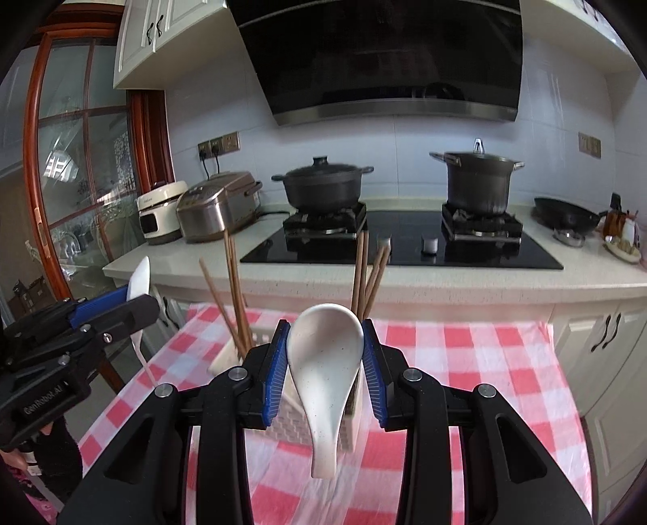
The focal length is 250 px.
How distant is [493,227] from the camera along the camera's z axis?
53.9cm

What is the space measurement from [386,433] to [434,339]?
0.211 metres

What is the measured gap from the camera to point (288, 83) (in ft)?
2.223

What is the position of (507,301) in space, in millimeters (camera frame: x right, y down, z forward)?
(346, 65, 378)

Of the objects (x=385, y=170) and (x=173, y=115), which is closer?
(x=385, y=170)

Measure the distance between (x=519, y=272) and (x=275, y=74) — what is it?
908 millimetres

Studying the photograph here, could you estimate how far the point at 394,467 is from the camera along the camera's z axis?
0.220 metres

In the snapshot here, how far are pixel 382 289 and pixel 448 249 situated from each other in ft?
0.714

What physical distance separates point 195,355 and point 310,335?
0.445 metres

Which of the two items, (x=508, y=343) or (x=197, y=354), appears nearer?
(x=508, y=343)

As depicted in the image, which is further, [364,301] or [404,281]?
[404,281]

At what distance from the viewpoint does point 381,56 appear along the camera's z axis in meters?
0.548

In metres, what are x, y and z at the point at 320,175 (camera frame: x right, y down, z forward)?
(-0.012, -0.235, 0.611)

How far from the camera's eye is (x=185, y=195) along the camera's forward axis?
77.8 centimetres

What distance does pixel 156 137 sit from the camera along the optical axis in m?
1.017

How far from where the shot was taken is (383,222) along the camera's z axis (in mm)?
744

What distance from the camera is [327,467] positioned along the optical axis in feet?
0.291

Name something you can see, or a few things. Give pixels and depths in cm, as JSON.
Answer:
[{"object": "white ceramic spoon", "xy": [324, 364], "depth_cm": 11.2}]
